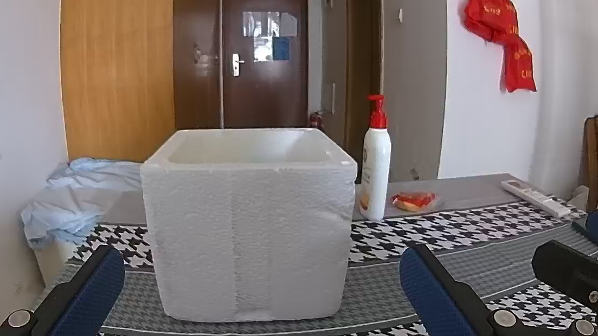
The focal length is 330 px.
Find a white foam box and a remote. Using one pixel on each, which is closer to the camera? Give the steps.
White foam box: pixel (248, 211), depth ≈ 26.5 cm
Remote: pixel (528, 194), depth ≈ 52.2 cm
Comparison: 26.5 < 52.2
Closer to the camera: white foam box
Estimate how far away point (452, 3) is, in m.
1.290
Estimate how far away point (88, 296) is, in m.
0.081
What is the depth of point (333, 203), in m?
0.270
